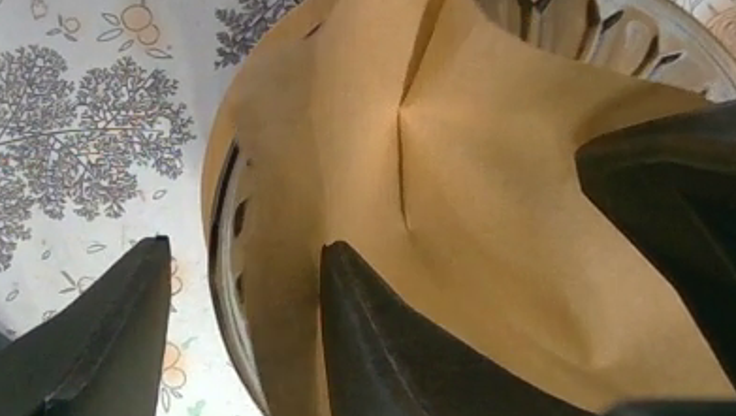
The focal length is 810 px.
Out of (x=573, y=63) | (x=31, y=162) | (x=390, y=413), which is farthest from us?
(x=31, y=162)

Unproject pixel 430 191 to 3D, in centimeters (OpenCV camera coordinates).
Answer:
(1.1, -0.3, 15.6)

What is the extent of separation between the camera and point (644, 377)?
164 mm

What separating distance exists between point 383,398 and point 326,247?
59mm

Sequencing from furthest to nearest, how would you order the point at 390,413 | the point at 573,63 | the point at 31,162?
the point at 31,162, the point at 573,63, the point at 390,413

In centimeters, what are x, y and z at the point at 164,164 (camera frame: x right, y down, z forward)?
(-7.8, -1.7, 30.3)

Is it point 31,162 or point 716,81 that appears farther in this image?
point 31,162

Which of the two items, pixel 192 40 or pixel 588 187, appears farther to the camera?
pixel 192 40

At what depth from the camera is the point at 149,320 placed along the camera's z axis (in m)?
0.121

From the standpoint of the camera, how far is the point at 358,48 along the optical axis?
0.146 meters

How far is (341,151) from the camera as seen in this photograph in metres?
0.147

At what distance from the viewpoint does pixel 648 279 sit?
0.524 ft

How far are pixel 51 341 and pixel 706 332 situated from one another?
10.0cm

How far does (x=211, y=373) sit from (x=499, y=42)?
21.8cm

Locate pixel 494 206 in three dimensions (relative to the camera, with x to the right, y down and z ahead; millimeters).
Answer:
(23, -1, 156)

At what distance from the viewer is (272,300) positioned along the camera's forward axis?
14.5 cm

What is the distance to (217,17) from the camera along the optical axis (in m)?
0.295

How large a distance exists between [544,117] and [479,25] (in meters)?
0.020

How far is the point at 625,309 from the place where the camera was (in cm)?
16.1

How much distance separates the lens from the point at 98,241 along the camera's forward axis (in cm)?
30.5

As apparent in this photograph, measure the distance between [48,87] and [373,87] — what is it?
0.620 ft

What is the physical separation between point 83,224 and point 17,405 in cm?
24.4

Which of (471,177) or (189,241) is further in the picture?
(189,241)
